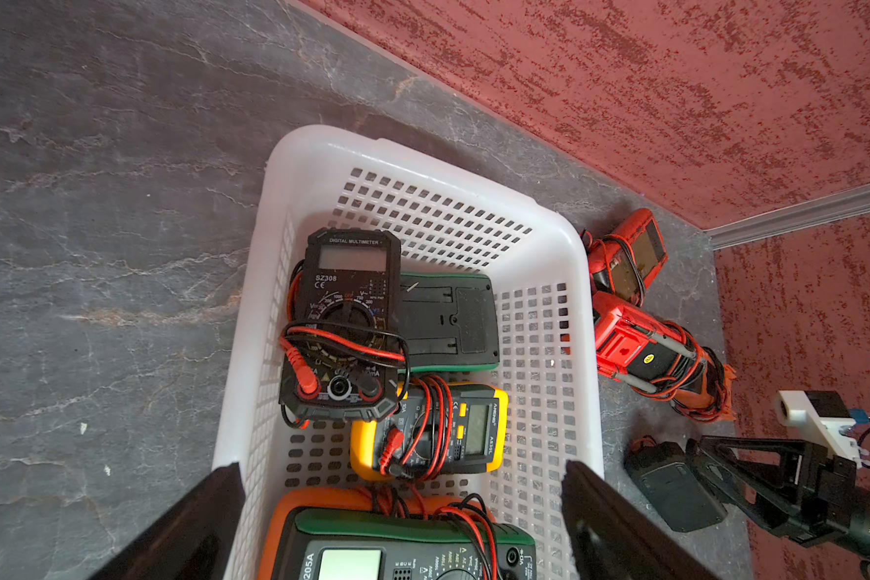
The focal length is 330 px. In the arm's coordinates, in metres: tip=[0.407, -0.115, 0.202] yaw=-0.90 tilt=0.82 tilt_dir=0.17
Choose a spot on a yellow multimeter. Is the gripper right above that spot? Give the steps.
Yellow multimeter: at (479, 402)
Going straight down, the gripper lands at: (303, 422)
Gap right in the picture ≈ 0.147 m
Gap up in the picture ≈ 0.006 m
Picture right, in the arm's axes = (cos(yaw), sin(yaw)) = (cos(-0.90), sin(-0.90)) = (0.622, -0.783)
Picture up, in the arm's axes = (-sin(yaw), cos(yaw)) = (0.783, 0.622)
Move = gap right × picture right + gap up × picture up = 0.147 × (0.622, -0.783) + 0.006 × (0.783, 0.622) = (0.096, -0.111) m
Target = tip + move = (0.407, -0.115) + (0.096, -0.111) = (0.503, -0.226) m
Distance to move = √(0.096² + (-0.111)²) = 0.147 m
Lined up (within 0.02 m)? 0.147 ≥ 0.02, so no
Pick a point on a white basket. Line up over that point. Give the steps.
White basket: at (342, 179)
Going straight down, the gripper lands at: (303, 422)
Gap right in the picture ≈ 0.009 m
Gap up in the picture ≈ 0.147 m
Picture right, in the arm's axes = (cos(yaw), sin(yaw)) = (cos(-0.90), sin(-0.90)) = (0.622, -0.783)
Picture up, in the arm's axes = (-sin(yaw), cos(yaw)) = (0.783, 0.622)
Move = gap right × picture right + gap up × picture up = 0.009 × (0.622, -0.783) + 0.147 × (0.783, 0.622) = (0.121, 0.084) m
Target = tip + move = (0.407, -0.115) + (0.121, 0.084) = (0.528, -0.031) m
Distance to move = √(0.121² + 0.084²) = 0.147 m
Lined up before moving (within 0.02 m)? 0.147 ≥ 0.02, so no
